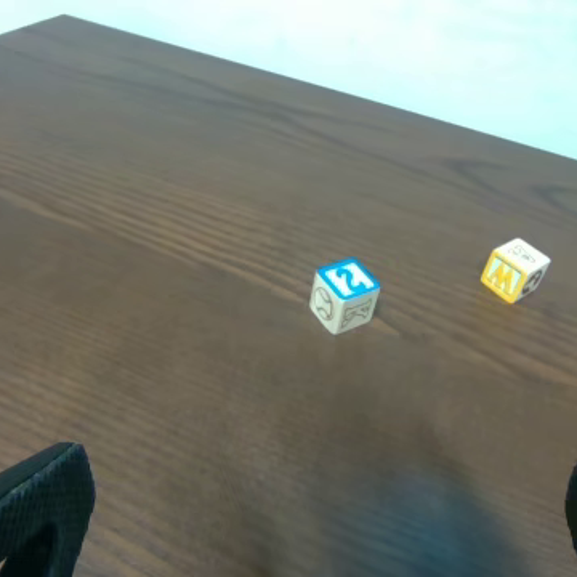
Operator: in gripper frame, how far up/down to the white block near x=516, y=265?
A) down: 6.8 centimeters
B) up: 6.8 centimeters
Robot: A
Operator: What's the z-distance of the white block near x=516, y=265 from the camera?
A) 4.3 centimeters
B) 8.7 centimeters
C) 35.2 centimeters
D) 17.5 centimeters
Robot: C
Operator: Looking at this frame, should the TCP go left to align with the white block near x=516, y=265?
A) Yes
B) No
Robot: B
